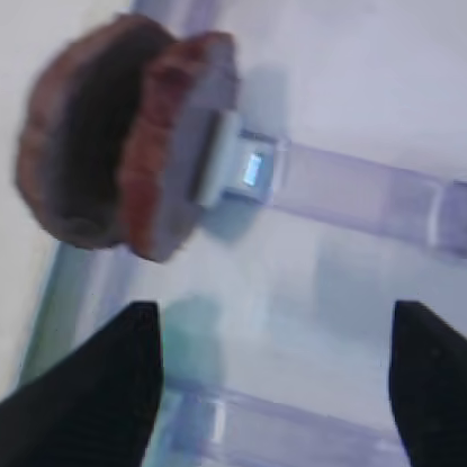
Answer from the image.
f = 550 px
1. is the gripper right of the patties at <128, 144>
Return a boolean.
True
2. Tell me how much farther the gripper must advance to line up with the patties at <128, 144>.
2.4 inches.
